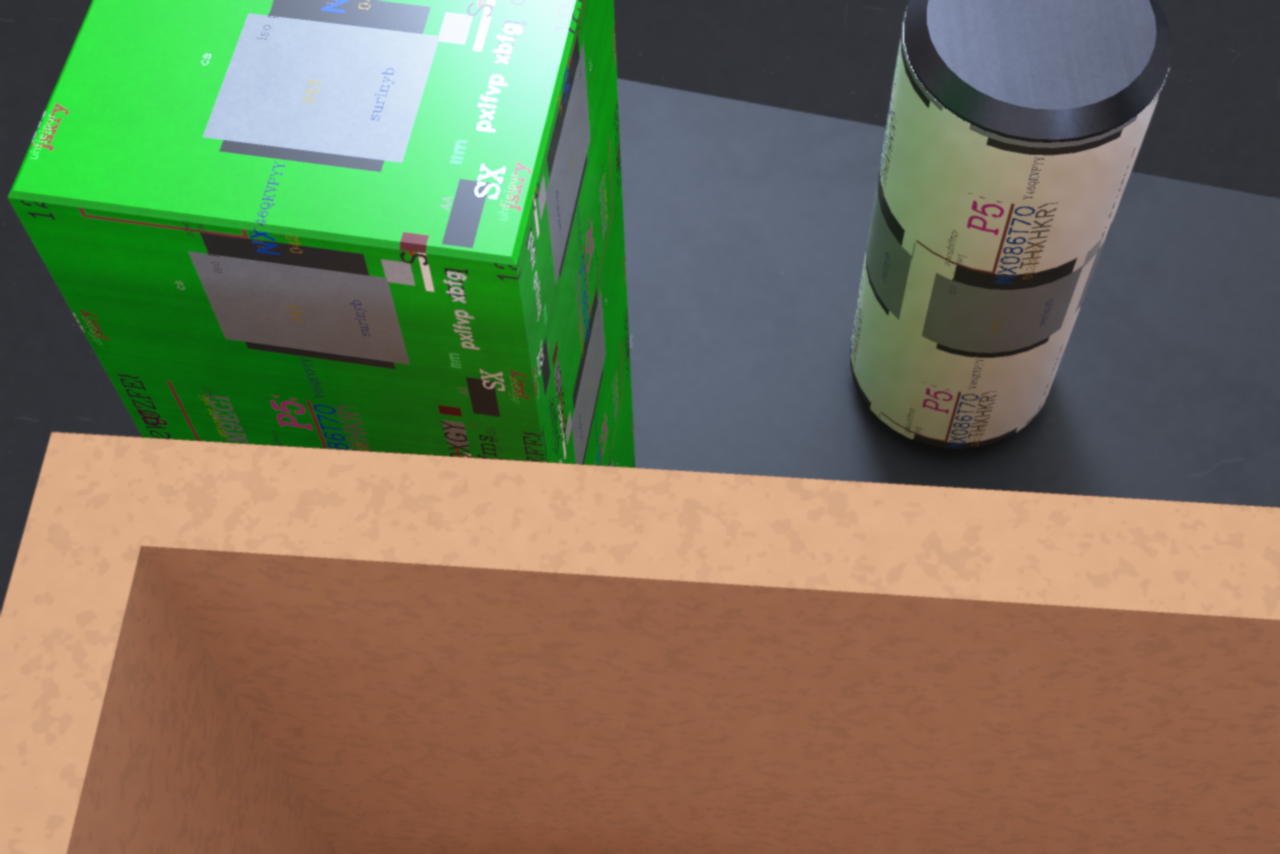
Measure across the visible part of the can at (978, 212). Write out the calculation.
Physical span ≈ 5.1 cm
Endpoints: (875, 196), (1107, 234)
Span in the image = √((1107 − 875)² + (234 − 196)²) = 235 px
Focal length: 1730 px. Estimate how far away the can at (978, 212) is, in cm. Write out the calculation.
Depth = focal length × physical span / span in the image = 1730 × 5.1 / 235 = 37.5 cm
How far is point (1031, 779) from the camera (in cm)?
24.1
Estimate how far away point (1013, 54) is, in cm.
33.7
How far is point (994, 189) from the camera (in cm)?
34.8
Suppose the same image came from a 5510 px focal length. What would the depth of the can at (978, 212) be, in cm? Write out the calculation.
Depth = focal length × physical span / span in the image = 5510 × 5.1 / 235 = 119.6 cm
